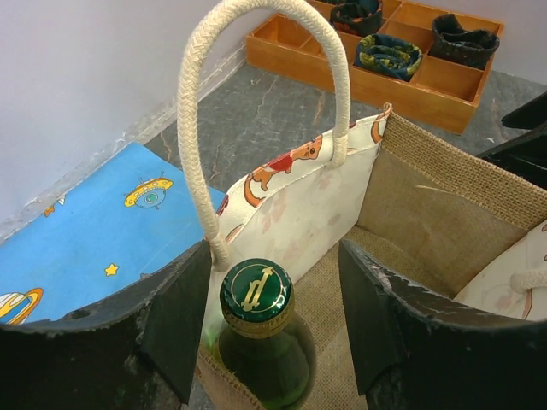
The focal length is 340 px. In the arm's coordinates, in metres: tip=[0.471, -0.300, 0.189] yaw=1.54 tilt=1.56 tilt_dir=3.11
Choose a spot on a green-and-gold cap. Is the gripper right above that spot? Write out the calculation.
Green-and-gold cap: pixel (257, 298)
Where the gripper would land: (281, 352)
Offset right in the picture ≈ -0.005 m
Offset up in the picture ≈ -0.031 m (measured parallel to the ground, though from here the point appears above the landing spot)
Picture right, in the arm's axes = (cos(yaw), sin(yaw)) = (cos(1.54), sin(1.54)) = (0.031, 1.000)
Picture up, in the arm's axes = (-sin(yaw), cos(yaw)) = (-1.000, 0.031)
Move = offset right * picture right + offset up * picture up = -0.005 * (0.031, 1.000) + (-0.031) * (-1.000, 0.031) = (0.031, -0.006) m
Target = tip + move = (0.471, -0.300) + (0.031, -0.006) = (0.502, -0.306) m
Length of the move = sqrt(0.031^2 + (-0.006)^2) = 0.032 m
Lined up (within 0.02 m)? 0.032 >= 0.02, so no
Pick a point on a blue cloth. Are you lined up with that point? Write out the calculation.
Blue cloth: pixel (128, 219)
Where the gripper would land: (281, 352)
Offset right in the picture ≈ -0.159 m
Offset up in the picture ≈ 0.130 m
Picture right, in the arm's axes = (cos(yaw), sin(yaw)) = (cos(1.54), sin(1.54)) = (0.031, 1.000)
Picture up, in the arm's axes = (-sin(yaw), cos(yaw)) = (-1.000, 0.031)
Move = offset right * picture right + offset up * picture up = -0.159 * (0.031, 1.000) + 0.130 * (-1.000, 0.031) = (-0.135, -0.155) m
Target = tip + move = (0.471, -0.300) + (-0.135, -0.155) = (0.336, -0.455) m
Length of the move = sqrt((-0.135)^2 + (-0.155)^2) = 0.206 m
Lined up (within 0.02 m)? 0.206 >= 0.02, so no
